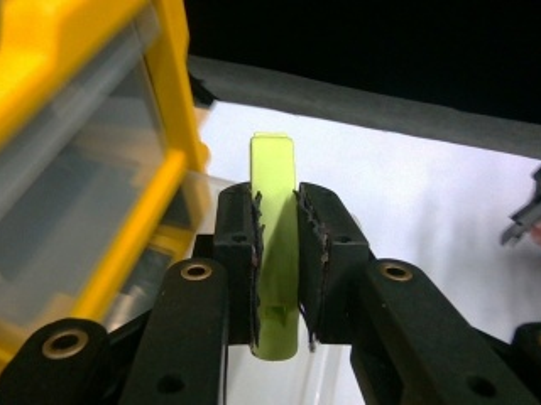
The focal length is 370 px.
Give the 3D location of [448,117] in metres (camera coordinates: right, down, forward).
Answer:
(0.632, -0.305, 1.360)

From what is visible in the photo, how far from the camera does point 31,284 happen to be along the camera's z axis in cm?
11.9

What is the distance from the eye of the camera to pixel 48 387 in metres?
0.047

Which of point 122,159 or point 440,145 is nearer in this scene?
point 122,159

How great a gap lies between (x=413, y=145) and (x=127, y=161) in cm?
42.9

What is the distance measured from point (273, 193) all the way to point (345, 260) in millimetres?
27

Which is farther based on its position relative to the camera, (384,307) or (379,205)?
(379,205)

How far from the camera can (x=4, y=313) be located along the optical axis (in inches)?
4.35

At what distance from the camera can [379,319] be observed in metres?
0.064

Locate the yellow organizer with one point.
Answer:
(26, 169)

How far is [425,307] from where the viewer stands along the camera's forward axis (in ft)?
0.208

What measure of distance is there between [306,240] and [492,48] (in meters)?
1.371

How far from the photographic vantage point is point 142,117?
16.3 centimetres

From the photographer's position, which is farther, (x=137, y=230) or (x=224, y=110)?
(x=224, y=110)

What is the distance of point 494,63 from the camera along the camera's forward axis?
1.214m

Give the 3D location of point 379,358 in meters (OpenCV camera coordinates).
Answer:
(0.020, 0.028, 0.068)

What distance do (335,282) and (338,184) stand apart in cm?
39.3

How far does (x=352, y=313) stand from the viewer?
7.7 centimetres
